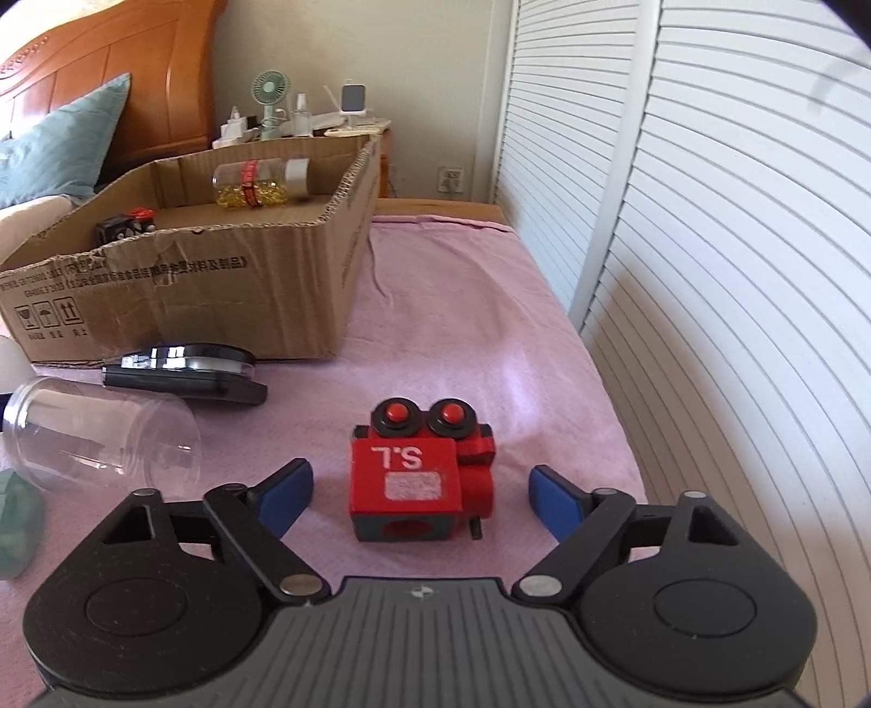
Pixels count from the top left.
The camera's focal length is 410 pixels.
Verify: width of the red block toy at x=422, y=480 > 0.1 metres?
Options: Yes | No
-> No
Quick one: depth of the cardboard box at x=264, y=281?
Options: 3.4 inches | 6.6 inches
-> 6.6 inches
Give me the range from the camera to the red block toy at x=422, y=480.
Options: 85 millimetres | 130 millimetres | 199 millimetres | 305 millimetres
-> 130 millimetres
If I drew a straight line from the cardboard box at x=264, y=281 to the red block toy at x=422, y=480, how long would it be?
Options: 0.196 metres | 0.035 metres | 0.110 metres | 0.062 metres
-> 0.110 metres
